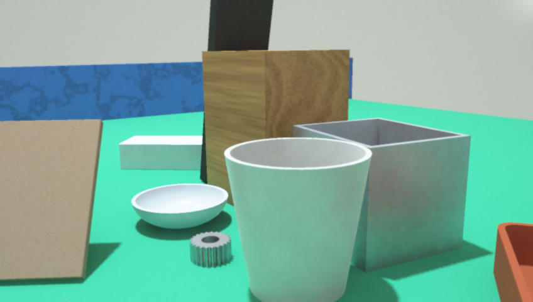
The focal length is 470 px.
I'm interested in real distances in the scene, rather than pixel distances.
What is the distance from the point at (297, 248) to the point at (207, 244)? approximately 9 cm
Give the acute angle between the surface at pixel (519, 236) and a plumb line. approximately 0 deg
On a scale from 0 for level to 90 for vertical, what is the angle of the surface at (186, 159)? approximately 90 deg
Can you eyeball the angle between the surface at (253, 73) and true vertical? approximately 0 deg
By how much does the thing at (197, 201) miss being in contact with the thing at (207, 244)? approximately 3 cm
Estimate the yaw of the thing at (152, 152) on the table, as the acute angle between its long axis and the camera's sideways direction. approximately 5 deg
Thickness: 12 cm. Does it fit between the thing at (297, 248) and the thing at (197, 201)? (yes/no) no
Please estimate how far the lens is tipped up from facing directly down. approximately 78 deg
